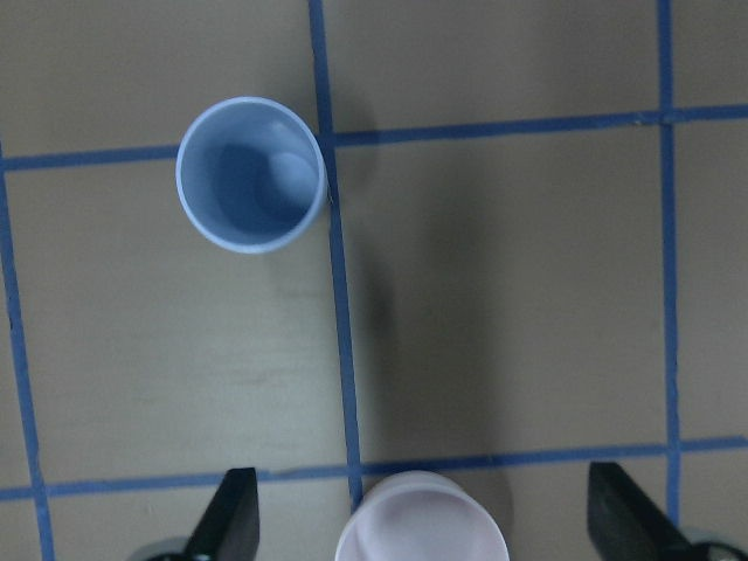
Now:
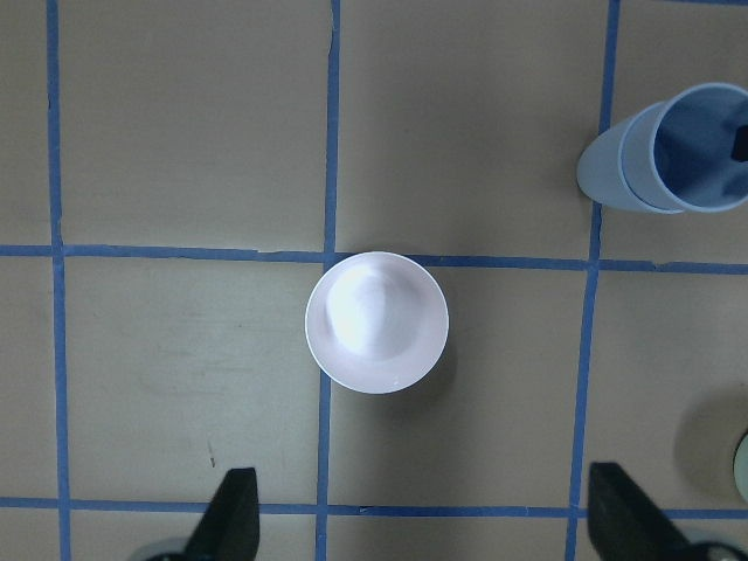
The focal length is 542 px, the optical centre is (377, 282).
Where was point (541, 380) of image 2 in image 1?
out of view
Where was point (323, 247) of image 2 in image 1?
[346, 458]
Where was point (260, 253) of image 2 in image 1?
[272, 472]
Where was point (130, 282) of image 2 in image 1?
[125, 519]
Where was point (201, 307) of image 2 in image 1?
hidden
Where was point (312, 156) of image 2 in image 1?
[323, 354]
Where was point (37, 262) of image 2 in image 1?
[18, 506]
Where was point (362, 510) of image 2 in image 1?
out of view
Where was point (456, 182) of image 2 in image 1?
[499, 368]
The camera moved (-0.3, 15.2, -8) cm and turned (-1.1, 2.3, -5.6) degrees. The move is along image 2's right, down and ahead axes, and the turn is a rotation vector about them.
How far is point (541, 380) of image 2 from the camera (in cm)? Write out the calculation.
Same point in image 1: out of view, so can't triangulate
Estimated depth ~ 50.4 cm
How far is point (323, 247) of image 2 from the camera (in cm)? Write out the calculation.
Same point in image 1: (346, 458)
Lens distortion: small
With the camera's turn undone = (346, 458) rotated by (1.1, -2.3, 5.6) degrees = (308, 442)
Shift in y = 442 - 247 = 195 px
Pixels from centre = 442 - 282 = 160 px
Depth = (focal length * move down - pixels from centre * move ahead) / shift = (542 * 15.2 - 160 * (-8)) / 195 = (8238.4 - (-1280)) / 195 = 9518.4 / 195 = 48.8 cm
